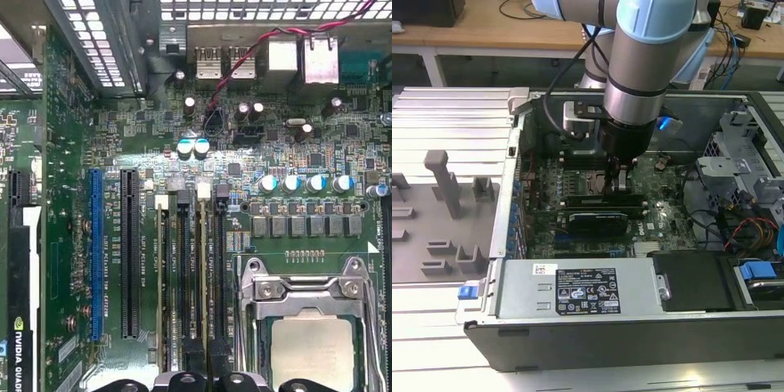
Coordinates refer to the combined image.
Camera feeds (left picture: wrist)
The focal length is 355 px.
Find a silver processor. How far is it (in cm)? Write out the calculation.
Pixel: (313, 348)
Opposite edges: (271, 350), (353, 350)
Size in pixels = 353 - 271 = 82 px
True size ≈ 4.3 cm
Distance = focal length · true size / size in pixels = 355 · 4.3 / 82 = 18.6 cm
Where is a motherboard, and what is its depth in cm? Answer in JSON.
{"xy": [299, 160], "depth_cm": 19.6}
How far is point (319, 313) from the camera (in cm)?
18.6
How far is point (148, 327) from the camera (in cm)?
19.1
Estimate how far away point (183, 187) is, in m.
0.191
